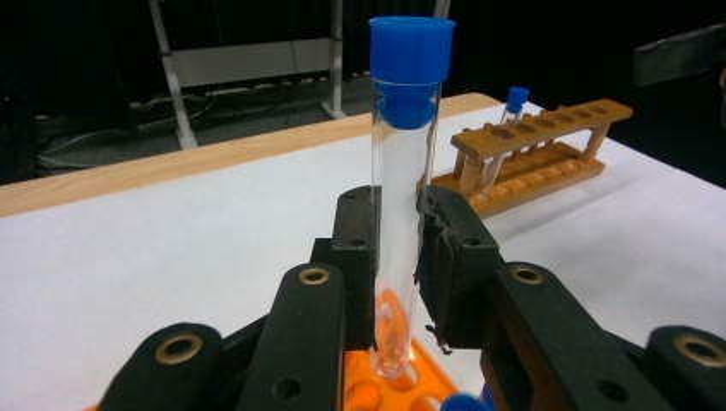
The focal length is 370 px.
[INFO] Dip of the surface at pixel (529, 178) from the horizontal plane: 2°
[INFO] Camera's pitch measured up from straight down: 53°
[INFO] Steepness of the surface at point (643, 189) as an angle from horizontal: 0°
